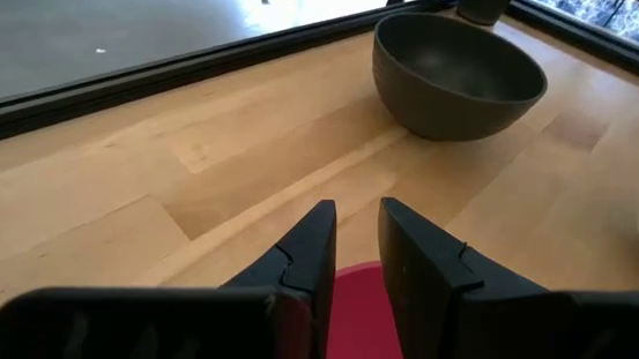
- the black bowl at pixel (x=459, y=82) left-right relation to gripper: right
